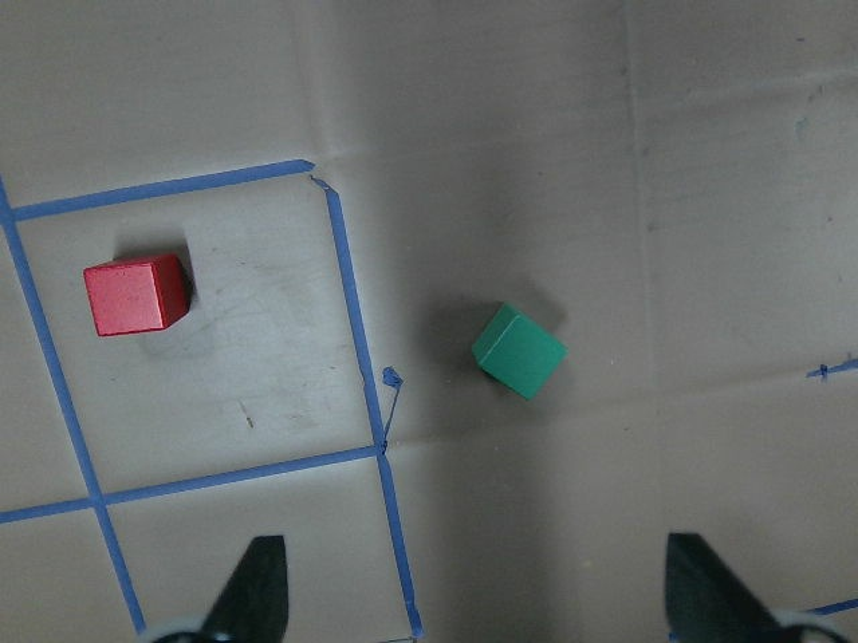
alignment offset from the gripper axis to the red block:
8.6 inches to the left, 1.8 inches up
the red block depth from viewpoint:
16.9 inches
